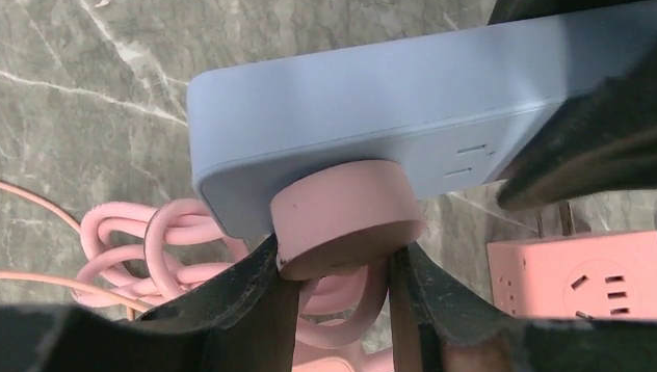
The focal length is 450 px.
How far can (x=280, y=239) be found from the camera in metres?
0.098

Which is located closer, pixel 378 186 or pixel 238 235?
pixel 378 186

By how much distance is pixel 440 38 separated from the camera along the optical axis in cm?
10.1

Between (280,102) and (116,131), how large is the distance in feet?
0.617

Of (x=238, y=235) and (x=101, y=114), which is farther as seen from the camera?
(x=101, y=114)

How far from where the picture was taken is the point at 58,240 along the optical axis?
10.12 inches

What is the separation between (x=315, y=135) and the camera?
3.61 inches

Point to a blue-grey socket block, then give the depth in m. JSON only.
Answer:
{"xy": [374, 122], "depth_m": 0.093}

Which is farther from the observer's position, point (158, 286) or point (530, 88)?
point (158, 286)

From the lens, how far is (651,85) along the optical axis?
0.073 metres

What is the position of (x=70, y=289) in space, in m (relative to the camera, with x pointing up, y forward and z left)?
(-0.056, 0.257, 0.140)

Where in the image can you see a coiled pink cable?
[134, 250]

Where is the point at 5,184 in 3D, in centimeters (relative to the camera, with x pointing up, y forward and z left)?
(0.1, 25.8, 17.5)

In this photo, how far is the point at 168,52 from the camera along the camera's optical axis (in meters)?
0.247

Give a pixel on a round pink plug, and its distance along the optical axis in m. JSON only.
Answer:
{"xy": [348, 214], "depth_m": 0.091}

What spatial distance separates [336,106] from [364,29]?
0.158 meters

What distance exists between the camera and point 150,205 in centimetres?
25.1

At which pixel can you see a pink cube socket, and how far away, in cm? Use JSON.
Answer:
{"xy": [580, 275], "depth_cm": 17.3}

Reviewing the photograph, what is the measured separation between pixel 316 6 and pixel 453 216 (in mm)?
134

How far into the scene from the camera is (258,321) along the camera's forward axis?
89 mm

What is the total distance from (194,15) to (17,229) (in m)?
0.152
